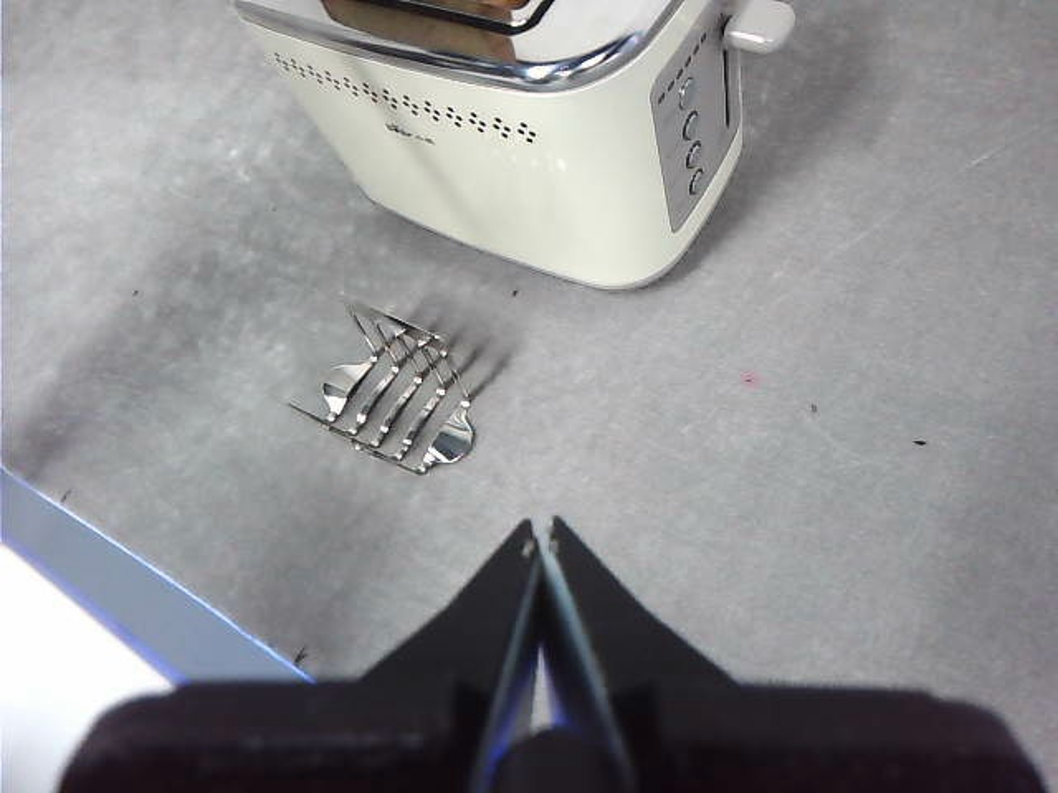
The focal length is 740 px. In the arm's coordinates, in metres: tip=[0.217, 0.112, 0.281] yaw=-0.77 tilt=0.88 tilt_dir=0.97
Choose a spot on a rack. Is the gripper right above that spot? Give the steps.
Rack: at (395, 405)
Going straight down, the gripper lands at: (655, 721)
Error right in the picture: about -0.147 m
Error up in the picture: about 0.180 m
Picture right, in the arm's axes = (cos(yaw), sin(yaw)) = (cos(-0.77), sin(-0.77)) = (0.718, -0.696)
Picture up, in the arm's axes = (-sin(yaw), cos(yaw)) = (0.696, 0.718)
Move = error right * picture right + error up * picture up = -0.147 * (0.718, -0.696) + 0.180 * (0.696, 0.718) = (0.020, 0.232) m
New position = tip + move = (0.217, 0.112) + (0.020, 0.232) = (0.237, 0.344) m
Length of the move = sqrt(0.020^2 + 0.232^2) = 0.233 m
Lined up (within 0.02 m)? 0.233 >= 0.02, so no
